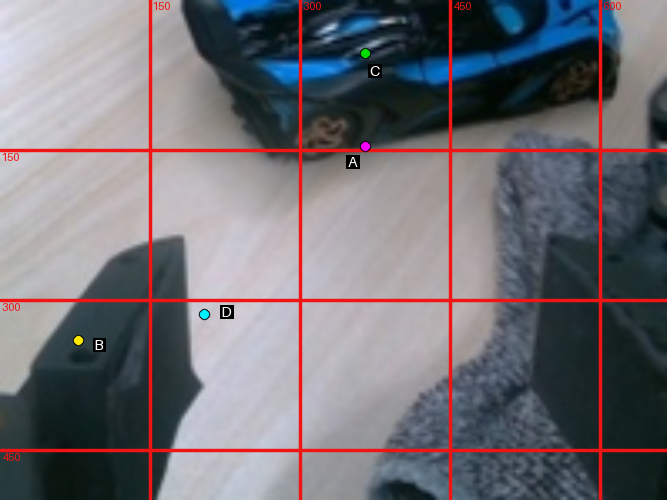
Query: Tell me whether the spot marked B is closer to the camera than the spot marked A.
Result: yes
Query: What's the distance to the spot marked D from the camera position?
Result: I'd say 7.2 inches.
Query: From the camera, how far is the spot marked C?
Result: It's 8.1 inches away.
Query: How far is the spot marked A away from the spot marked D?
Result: Estimated: 3.0 inches.
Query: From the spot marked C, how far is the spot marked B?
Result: The distance is about 6.0 inches.
